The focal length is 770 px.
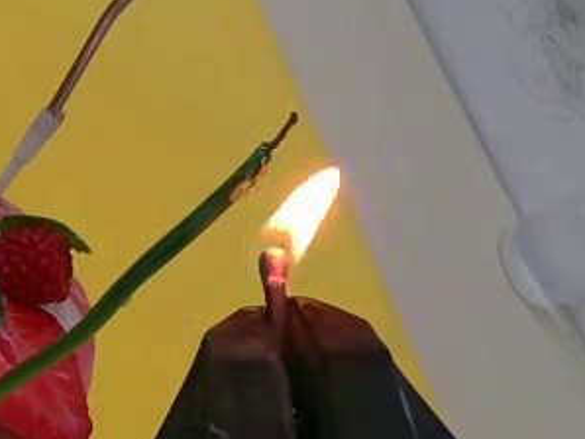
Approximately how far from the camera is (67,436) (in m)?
0.146

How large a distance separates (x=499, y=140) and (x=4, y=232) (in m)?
0.600

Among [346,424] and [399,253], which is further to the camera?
[399,253]

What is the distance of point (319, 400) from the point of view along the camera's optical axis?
0.244 ft

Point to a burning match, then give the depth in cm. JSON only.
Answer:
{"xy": [273, 273], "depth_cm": 10.8}

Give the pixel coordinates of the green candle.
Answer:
(126, 291)

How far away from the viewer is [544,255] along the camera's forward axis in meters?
0.595

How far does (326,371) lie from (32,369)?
8.0 centimetres

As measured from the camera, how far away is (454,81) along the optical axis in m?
0.728

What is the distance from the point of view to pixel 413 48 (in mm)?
667

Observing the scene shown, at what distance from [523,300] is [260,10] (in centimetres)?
28.8

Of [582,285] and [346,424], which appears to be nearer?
[346,424]

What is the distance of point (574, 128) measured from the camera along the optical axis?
664 millimetres

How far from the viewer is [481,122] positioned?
27.94 inches

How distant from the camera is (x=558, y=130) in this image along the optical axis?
671mm

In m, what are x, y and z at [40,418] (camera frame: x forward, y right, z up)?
(0.143, -0.049, -0.039)

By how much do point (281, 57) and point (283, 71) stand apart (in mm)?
12

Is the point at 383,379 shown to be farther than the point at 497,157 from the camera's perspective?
No

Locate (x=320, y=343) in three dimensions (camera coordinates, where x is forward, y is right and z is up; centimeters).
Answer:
(8.1, 0.3, -1.3)
